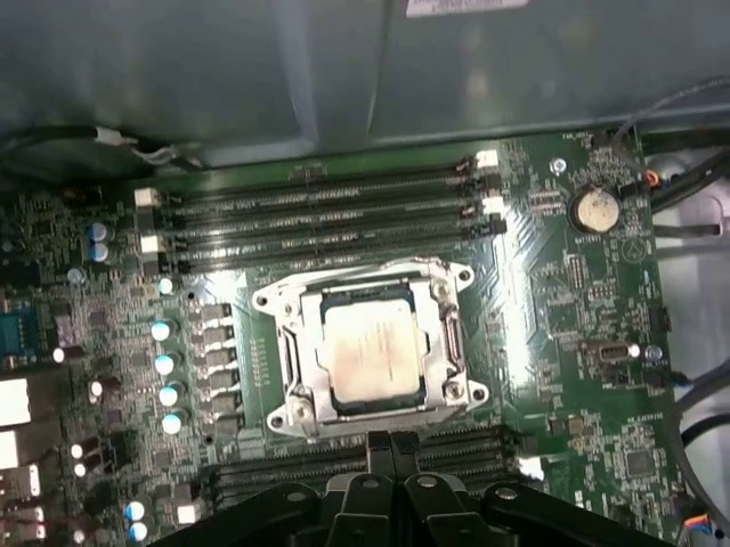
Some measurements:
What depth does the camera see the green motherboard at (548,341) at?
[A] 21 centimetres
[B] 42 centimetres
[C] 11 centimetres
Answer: A
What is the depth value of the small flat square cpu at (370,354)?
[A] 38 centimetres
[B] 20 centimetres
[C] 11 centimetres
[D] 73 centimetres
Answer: B
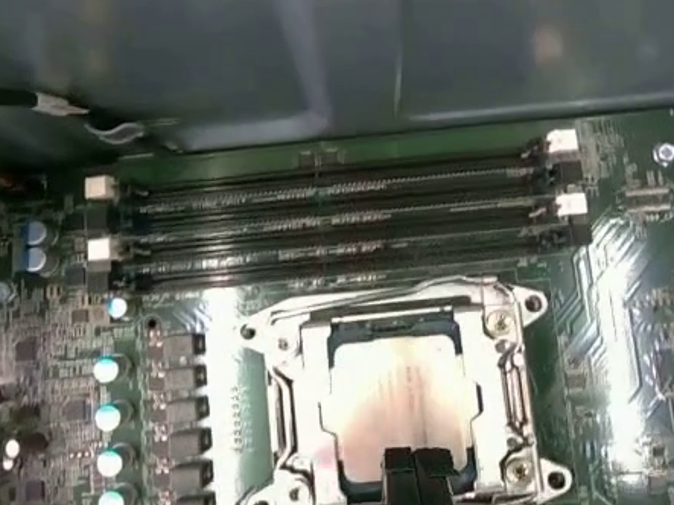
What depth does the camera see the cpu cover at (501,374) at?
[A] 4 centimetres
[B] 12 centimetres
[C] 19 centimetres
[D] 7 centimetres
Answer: C
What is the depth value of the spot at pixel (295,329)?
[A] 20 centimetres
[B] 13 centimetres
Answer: A
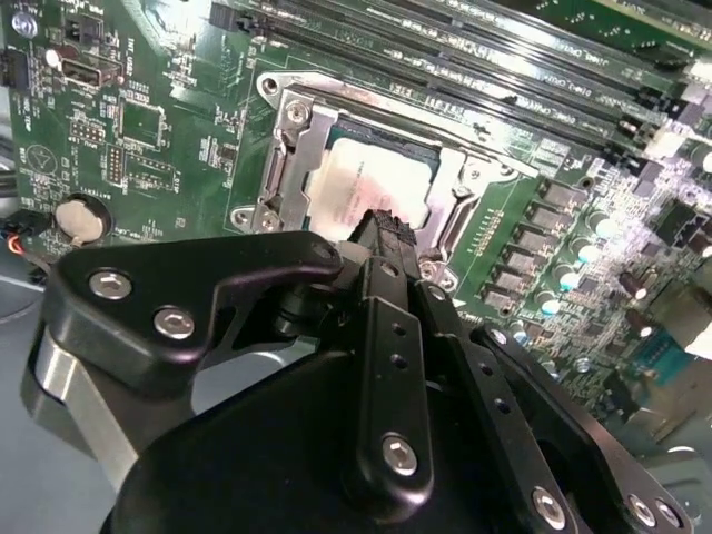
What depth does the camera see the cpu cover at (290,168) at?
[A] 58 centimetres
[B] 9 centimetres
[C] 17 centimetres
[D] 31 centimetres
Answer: C
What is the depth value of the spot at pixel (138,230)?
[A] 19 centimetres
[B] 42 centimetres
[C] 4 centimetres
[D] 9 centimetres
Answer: A
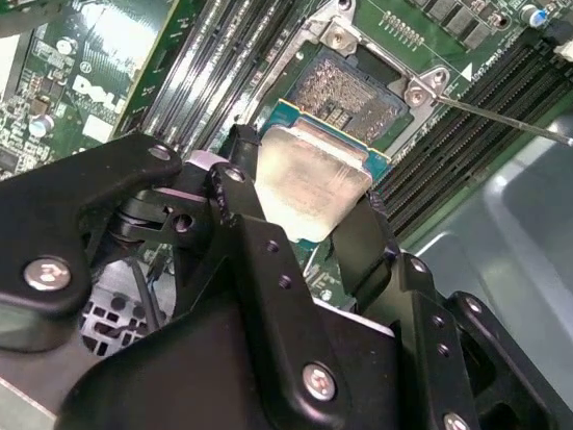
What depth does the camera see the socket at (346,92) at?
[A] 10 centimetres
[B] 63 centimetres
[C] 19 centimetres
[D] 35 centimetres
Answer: C
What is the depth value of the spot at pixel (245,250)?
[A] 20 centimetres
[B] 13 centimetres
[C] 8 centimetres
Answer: C
